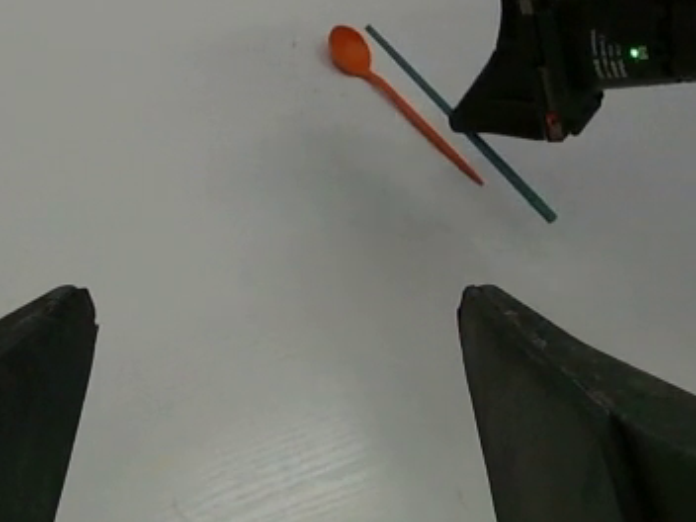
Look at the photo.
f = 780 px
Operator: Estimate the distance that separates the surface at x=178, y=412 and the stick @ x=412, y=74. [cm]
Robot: 35.9 cm.
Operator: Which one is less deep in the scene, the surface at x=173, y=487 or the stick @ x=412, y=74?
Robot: The surface at x=173, y=487.
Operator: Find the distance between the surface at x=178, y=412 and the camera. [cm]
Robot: 42.9 cm.
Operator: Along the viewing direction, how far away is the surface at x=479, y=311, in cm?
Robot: 13.8 cm.
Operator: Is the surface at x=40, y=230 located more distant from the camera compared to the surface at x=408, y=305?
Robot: No.
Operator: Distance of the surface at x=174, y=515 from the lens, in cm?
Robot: 40.0 cm.
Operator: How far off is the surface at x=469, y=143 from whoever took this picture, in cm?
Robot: 63.4 cm.
